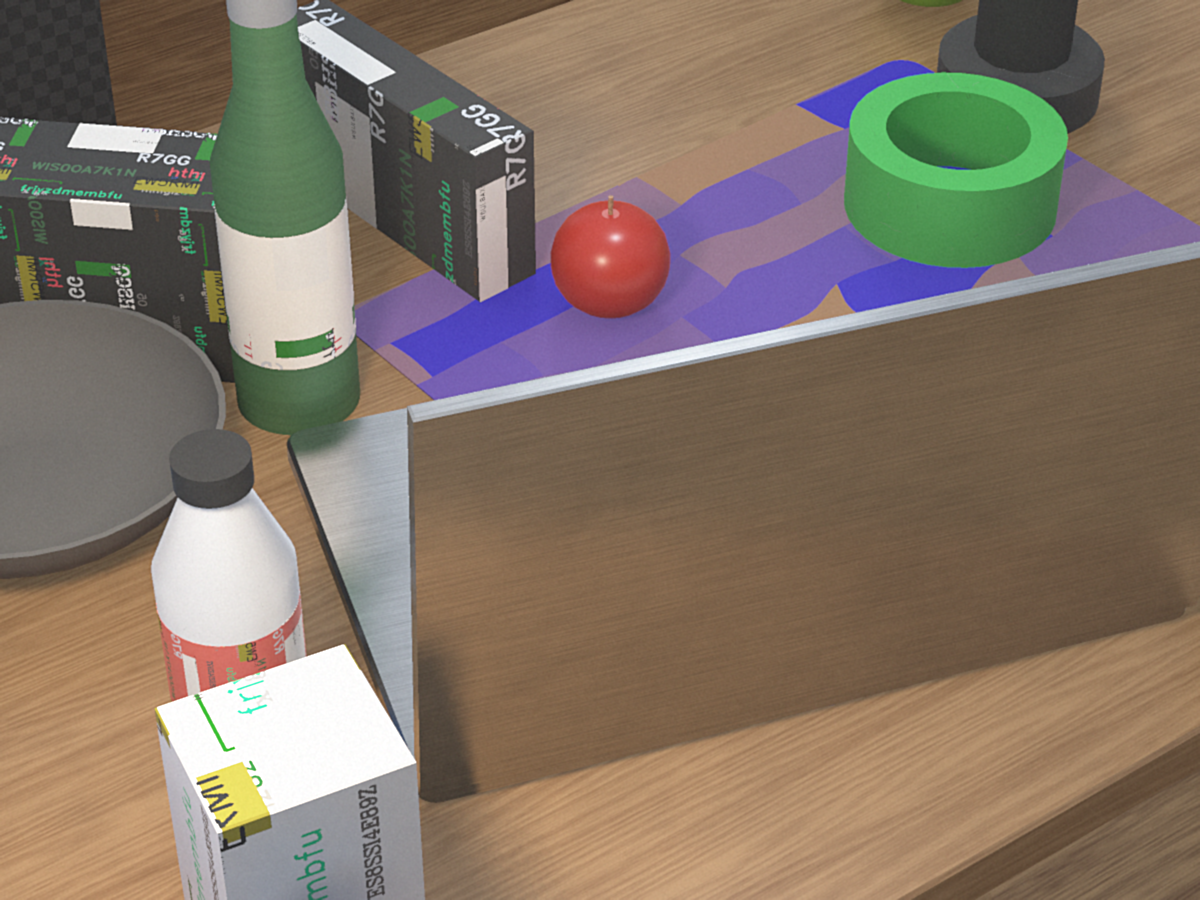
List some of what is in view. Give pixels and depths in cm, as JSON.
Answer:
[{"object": "bottle", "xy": [283, 232], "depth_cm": 113.1}, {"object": "laptop", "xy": [768, 519], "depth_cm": 96.2}]

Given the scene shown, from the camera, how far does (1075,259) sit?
1.317m

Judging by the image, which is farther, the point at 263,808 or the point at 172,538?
the point at 172,538

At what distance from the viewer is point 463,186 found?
4.097 ft

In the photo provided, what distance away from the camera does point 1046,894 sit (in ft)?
6.311

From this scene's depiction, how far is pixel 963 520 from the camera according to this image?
1.004 m

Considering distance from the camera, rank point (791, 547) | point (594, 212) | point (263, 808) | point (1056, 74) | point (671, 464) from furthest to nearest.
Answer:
point (1056, 74), point (594, 212), point (791, 547), point (671, 464), point (263, 808)

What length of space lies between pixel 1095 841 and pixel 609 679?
1058 millimetres

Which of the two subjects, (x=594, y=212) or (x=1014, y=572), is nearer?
(x=1014, y=572)

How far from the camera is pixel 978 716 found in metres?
1.065

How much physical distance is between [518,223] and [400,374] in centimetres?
10.1

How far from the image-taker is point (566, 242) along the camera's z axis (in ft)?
4.096

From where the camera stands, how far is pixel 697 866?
1.002m

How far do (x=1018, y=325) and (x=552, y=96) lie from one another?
0.563 m

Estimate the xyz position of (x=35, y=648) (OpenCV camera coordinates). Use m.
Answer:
(-0.245, 0.086, 1.095)

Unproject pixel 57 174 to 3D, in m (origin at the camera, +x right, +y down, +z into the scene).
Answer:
(-0.257, -0.130, 1.193)

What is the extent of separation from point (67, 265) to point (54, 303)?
0.021 metres

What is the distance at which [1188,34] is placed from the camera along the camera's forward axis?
1.494 metres
